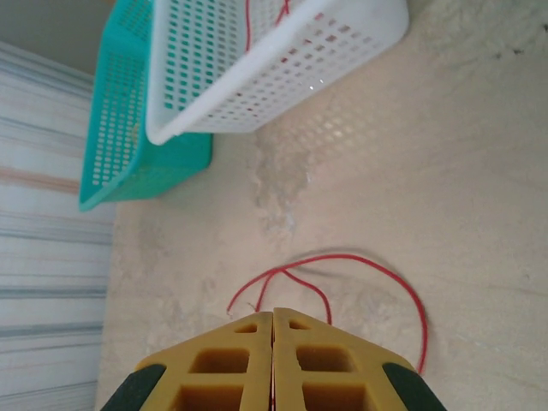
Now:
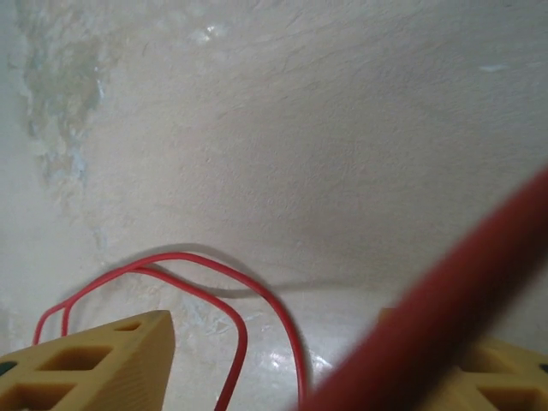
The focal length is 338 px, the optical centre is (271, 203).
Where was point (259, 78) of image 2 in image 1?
[413, 168]
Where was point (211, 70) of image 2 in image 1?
[382, 165]
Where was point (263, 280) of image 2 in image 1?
[416, 285]
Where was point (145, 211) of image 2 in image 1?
[335, 247]
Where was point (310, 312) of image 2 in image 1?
[449, 304]
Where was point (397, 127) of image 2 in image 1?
[499, 191]
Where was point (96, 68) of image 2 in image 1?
[306, 166]
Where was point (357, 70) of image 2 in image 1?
[472, 162]
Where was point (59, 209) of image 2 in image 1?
[273, 249]
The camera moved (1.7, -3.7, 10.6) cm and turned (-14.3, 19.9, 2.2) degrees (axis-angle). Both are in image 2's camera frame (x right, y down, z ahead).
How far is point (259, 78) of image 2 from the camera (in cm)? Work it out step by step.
Same point in image 1: (413, 168)
Lens distortion: small
With the camera's turn undone = (413, 168) rotated by (14.3, -19.9, -2.2) degrees = (289, 81)
Shift in x = 289 - 259 = 30 px
Pixels from centre = 289 - 271 = 18 px
Depth = (focal length · move right - pixels from centre · move ahead) / shift = (338 · 1.7 - 18 · 10.6) / 30 = (574.6 - 190.8) / 30 = 383.8 / 30 = 12.8 cm
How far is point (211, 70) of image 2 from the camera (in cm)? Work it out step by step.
Same point in image 1: (382, 165)
Lens distortion: small
With the camera's turn undone = (382, 165) rotated by (14.3, -19.9, -2.2) degrees = (260, 77)
Shift in x = 260 - 211 = 49 px
Pixels from centre = 260 - 271 = -11 px
Depth = (focal length · move right - pixels from centre · move ahead) / shift = (338 · 1.7 - (-11) · 10.6) / 49 = (574.6 - (-116.6)) / 49 = 691.2 / 49 = 14.1 cm
